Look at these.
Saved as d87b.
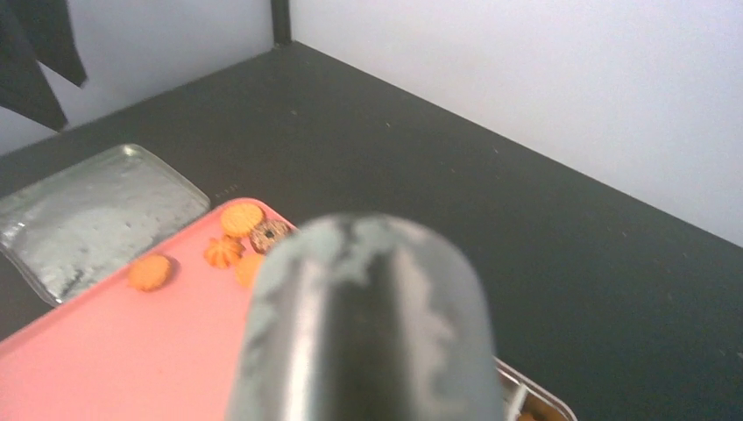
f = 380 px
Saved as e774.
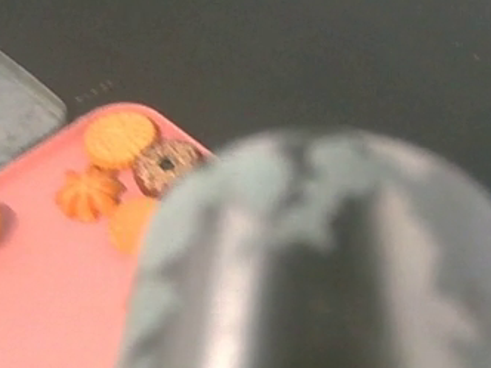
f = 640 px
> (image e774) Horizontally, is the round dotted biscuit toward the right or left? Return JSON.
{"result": "left"}
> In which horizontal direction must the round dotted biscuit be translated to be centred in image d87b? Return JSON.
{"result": "right"}
